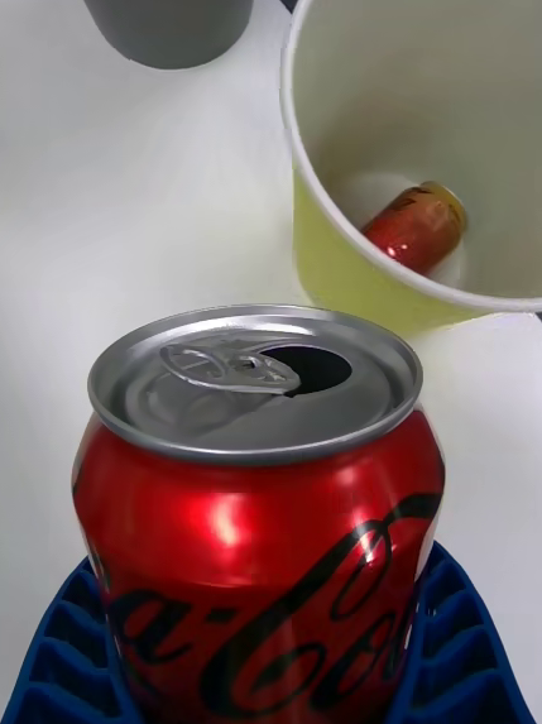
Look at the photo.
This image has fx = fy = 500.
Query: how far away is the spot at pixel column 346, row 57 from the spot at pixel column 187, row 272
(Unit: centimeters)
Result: 21.7 centimeters
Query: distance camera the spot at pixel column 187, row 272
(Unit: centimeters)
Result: 44.7 centimeters
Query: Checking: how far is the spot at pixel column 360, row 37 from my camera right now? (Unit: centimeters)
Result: 28.9 centimeters
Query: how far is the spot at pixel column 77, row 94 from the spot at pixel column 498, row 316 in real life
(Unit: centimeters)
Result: 44.3 centimeters
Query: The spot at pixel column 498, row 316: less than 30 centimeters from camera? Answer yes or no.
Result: no
